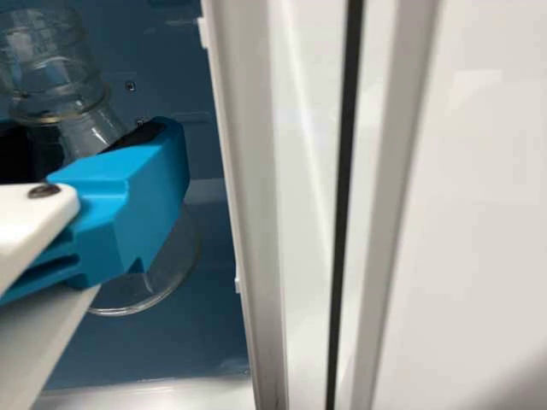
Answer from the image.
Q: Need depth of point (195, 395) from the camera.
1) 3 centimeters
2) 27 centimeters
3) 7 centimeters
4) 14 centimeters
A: 2
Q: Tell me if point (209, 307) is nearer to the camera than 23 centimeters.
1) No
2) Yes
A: 1
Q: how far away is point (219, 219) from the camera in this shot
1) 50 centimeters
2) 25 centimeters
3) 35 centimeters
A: 3
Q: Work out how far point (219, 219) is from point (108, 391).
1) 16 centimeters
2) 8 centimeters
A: 1
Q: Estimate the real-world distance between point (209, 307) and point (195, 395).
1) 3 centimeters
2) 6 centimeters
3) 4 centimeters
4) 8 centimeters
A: 4
